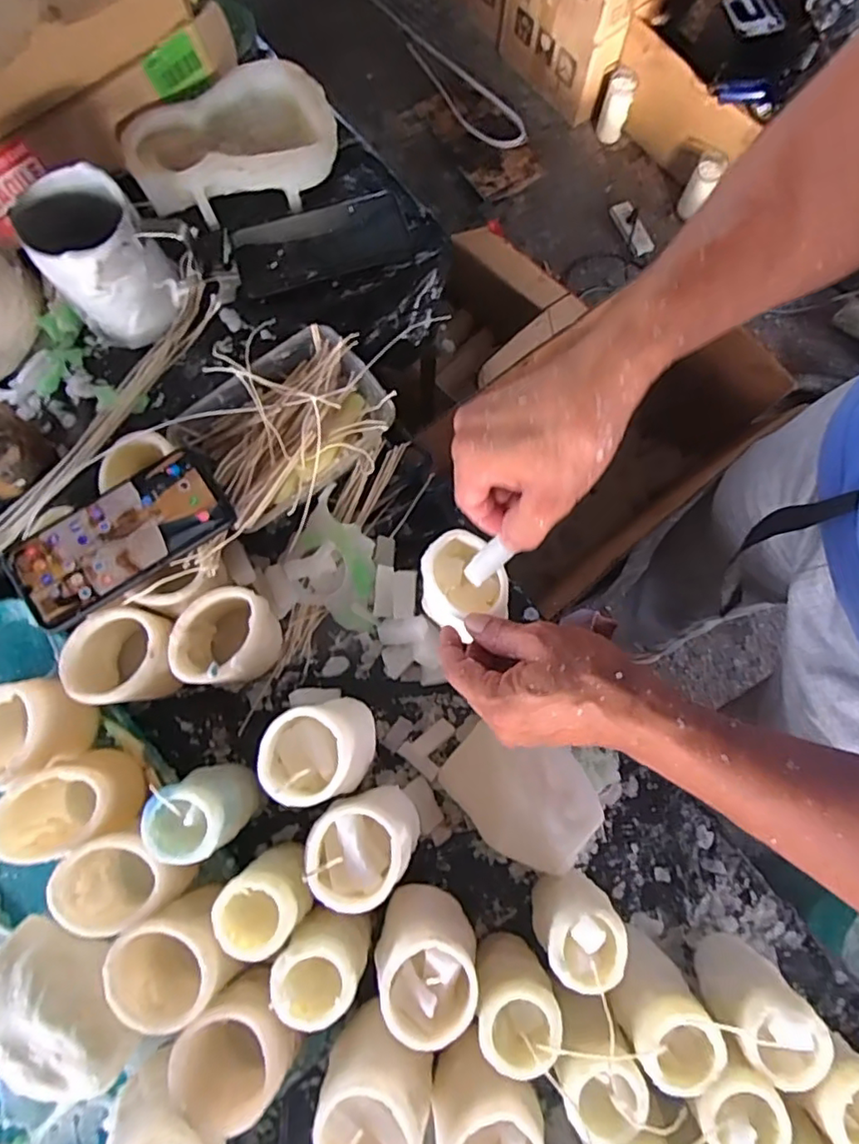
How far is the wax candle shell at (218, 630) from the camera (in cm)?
47.8
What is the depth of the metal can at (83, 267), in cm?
48.2
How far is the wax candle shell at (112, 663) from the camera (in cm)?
46.7
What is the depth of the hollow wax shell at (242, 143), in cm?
54.8
